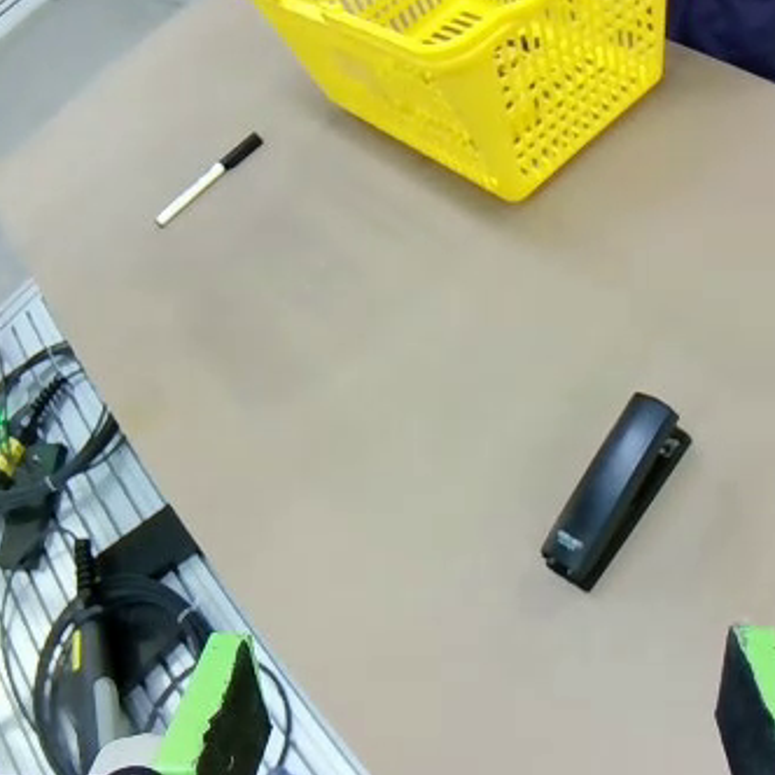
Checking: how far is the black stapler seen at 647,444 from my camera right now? about 48.2 centimetres
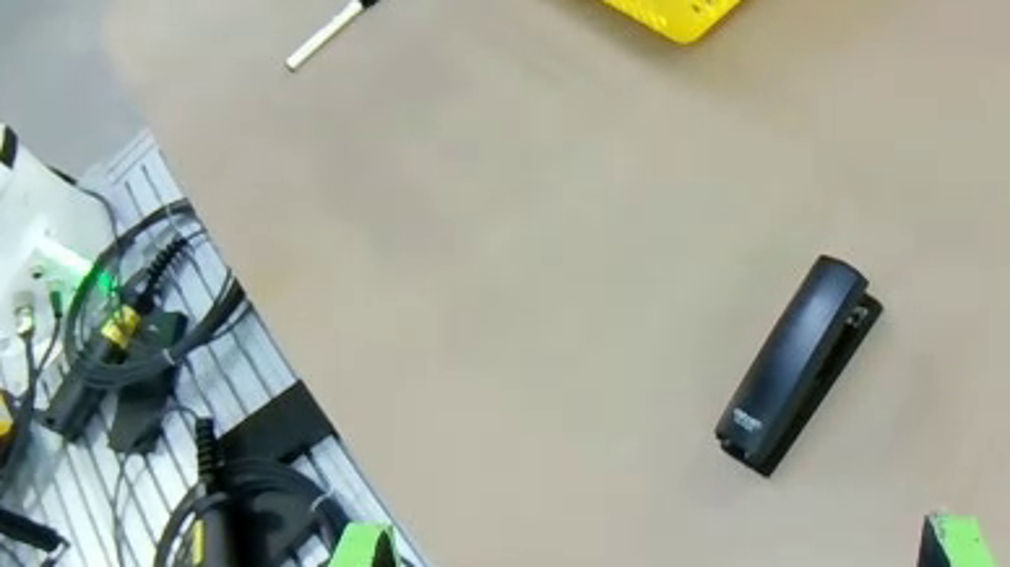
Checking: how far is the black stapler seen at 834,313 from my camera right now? about 48.3 centimetres
